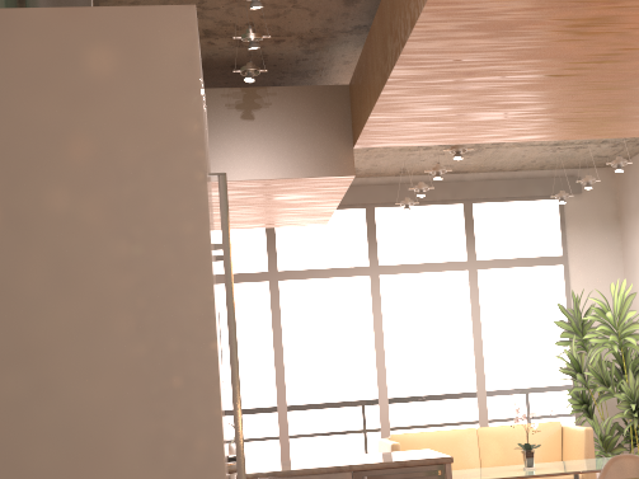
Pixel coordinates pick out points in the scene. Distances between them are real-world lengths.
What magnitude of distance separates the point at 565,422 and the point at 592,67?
6610mm

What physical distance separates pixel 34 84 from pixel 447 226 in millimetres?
9060

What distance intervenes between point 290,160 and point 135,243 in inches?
172

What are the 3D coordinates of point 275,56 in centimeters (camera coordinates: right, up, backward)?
(-27, 113, -713)

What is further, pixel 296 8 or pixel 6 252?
pixel 296 8

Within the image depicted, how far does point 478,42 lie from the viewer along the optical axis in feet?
16.2

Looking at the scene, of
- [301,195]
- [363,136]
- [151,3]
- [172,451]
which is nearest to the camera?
[172,451]

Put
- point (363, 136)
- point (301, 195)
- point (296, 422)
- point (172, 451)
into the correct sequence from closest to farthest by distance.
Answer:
1. point (172, 451)
2. point (363, 136)
3. point (301, 195)
4. point (296, 422)

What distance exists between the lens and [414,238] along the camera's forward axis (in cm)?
1147

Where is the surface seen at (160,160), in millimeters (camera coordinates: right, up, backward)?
(-367, 181, -2678)

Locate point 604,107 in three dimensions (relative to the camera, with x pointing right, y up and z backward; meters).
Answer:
(1.60, 0.74, -6.29)

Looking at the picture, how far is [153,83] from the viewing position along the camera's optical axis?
106 inches

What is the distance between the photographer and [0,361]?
2.59 metres

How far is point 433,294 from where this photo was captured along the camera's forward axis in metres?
11.4

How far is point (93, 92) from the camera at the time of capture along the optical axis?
269 cm

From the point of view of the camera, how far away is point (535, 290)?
11.5 metres

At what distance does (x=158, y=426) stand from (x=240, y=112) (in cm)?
457

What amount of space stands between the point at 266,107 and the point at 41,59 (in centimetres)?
436

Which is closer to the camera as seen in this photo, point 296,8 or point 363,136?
point 296,8

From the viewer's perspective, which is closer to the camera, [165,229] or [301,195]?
[165,229]

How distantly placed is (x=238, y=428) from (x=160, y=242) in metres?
0.69

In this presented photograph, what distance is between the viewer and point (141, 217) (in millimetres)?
2656

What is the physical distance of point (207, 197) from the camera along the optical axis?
8.78ft
